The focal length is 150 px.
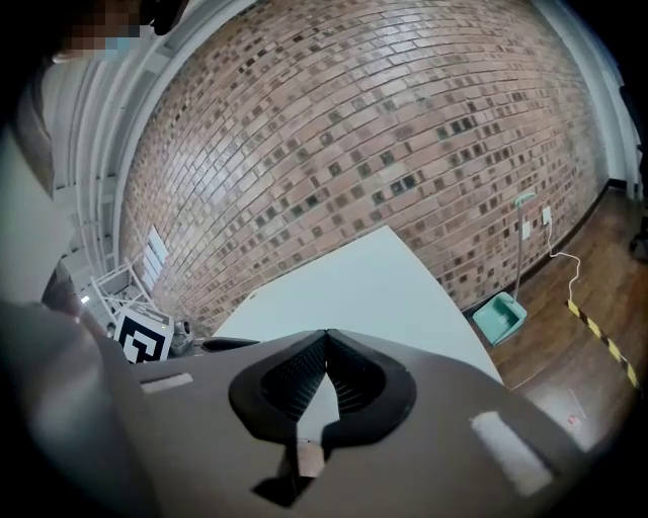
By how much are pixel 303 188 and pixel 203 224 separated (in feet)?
2.083

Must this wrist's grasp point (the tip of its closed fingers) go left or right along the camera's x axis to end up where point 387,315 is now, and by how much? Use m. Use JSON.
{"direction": "right", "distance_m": 0.099}

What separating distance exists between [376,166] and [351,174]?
3.75 inches

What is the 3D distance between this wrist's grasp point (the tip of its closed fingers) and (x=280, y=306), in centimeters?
39.3

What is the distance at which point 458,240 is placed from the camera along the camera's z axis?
21.43 inches

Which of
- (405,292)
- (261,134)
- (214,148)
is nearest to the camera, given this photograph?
(405,292)

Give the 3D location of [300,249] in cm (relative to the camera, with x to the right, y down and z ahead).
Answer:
(-12.0, -2.7, 68.5)

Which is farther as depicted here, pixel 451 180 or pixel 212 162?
pixel 212 162

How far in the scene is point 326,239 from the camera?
646mm

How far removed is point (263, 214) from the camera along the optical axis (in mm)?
648

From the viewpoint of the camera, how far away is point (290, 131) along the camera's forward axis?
494 millimetres

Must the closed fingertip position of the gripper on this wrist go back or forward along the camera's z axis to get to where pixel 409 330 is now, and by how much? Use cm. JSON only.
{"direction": "forward", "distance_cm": 6.5}

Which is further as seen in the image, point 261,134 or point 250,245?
point 250,245

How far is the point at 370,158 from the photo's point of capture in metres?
0.496

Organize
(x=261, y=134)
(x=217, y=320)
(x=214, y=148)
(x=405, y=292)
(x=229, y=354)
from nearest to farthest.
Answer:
(x=229, y=354) < (x=405, y=292) < (x=261, y=134) < (x=214, y=148) < (x=217, y=320)

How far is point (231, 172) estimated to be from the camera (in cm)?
59.1

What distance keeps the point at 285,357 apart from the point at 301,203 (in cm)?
60.5

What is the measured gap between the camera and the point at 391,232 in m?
0.479

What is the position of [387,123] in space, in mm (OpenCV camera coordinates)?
(220, -478, 433)

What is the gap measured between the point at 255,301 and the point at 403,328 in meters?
0.630

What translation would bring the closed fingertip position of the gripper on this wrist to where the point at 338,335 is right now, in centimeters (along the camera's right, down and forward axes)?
(1.5, 0.0, -1.3)

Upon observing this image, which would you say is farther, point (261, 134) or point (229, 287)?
point (229, 287)

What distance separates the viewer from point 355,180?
0.536 m

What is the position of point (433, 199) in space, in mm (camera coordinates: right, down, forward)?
(418, -217, 508)

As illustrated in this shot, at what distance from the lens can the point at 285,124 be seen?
1.594 ft

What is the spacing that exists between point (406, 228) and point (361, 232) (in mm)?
182

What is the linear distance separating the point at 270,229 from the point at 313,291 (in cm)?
39.5
